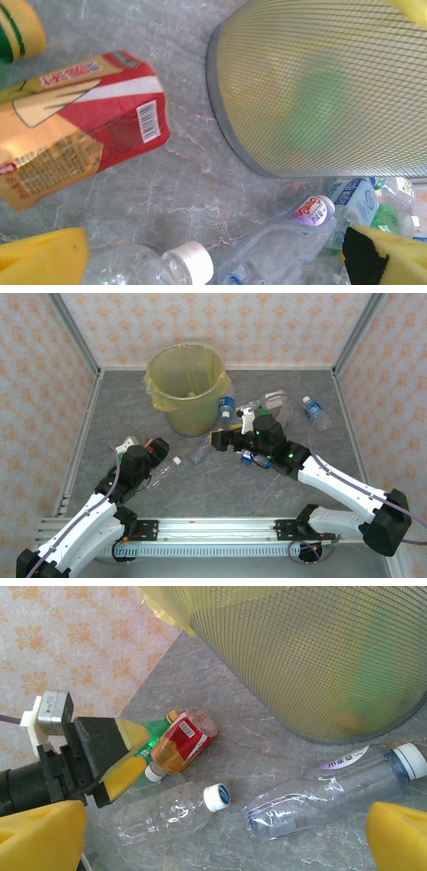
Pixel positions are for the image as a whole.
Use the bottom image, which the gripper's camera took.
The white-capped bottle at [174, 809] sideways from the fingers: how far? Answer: 77 millimetres to the left
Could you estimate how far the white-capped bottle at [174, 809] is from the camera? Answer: 404 millimetres
